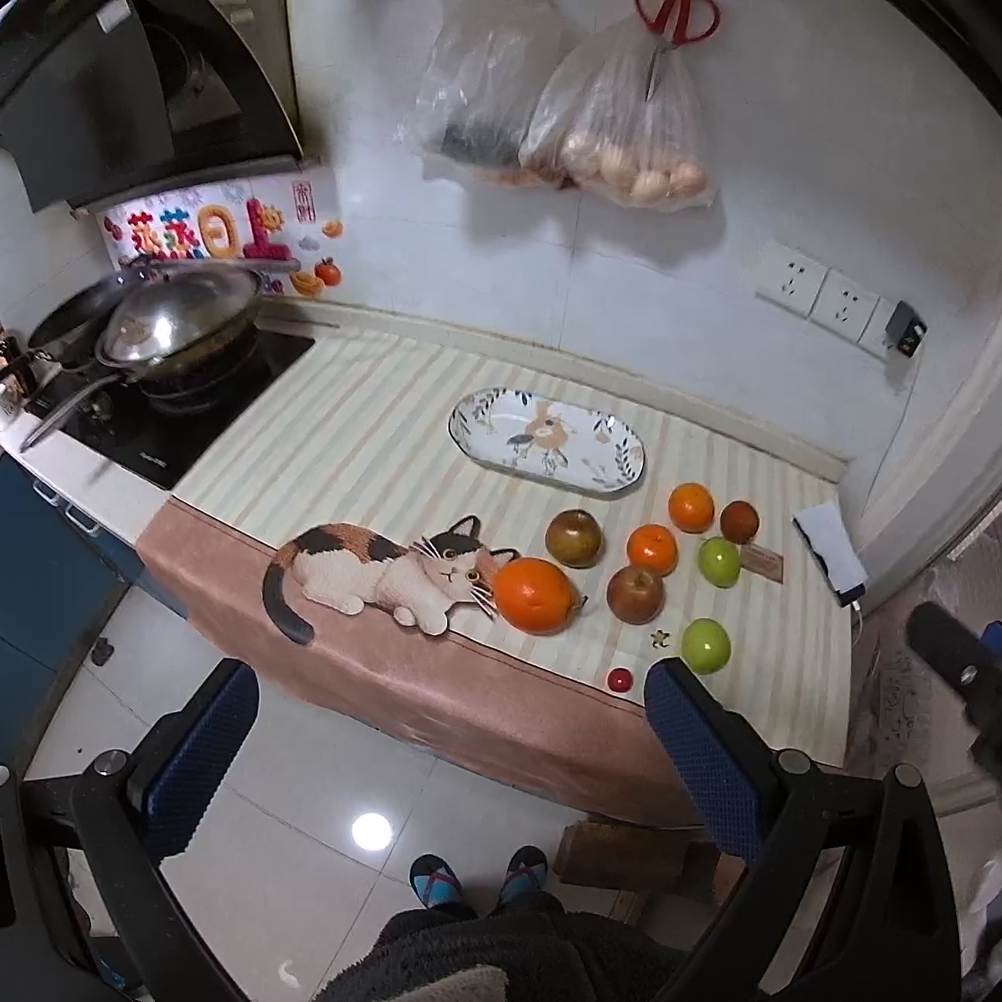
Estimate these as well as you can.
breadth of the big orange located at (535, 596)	3.5 inches
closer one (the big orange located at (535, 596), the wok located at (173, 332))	the big orange
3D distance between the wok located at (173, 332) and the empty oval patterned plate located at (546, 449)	22.6 inches
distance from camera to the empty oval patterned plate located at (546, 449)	24.5 inches
